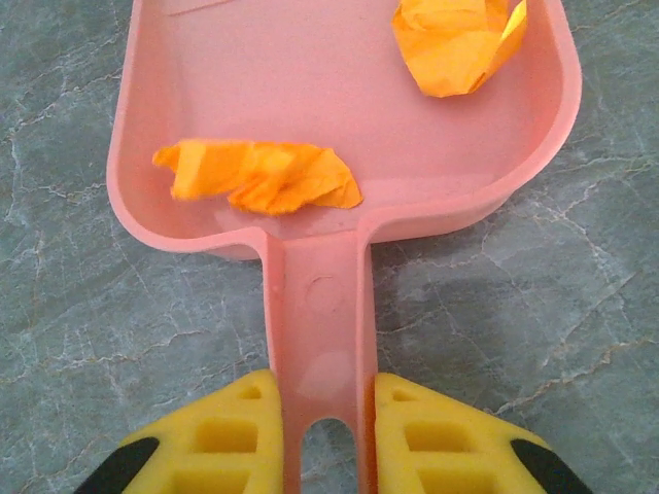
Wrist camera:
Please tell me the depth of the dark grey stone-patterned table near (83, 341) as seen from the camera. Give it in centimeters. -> The dark grey stone-patterned table near (83, 341) sits about 15.5cm away.
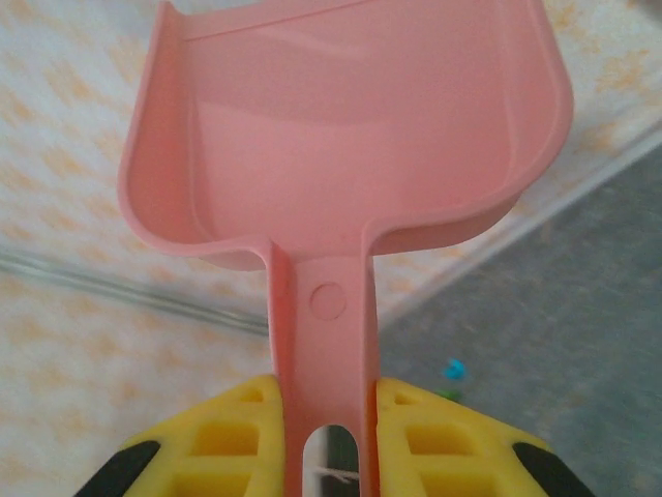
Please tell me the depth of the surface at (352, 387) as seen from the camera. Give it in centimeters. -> The surface at (352, 387) sits about 9.3cm away.
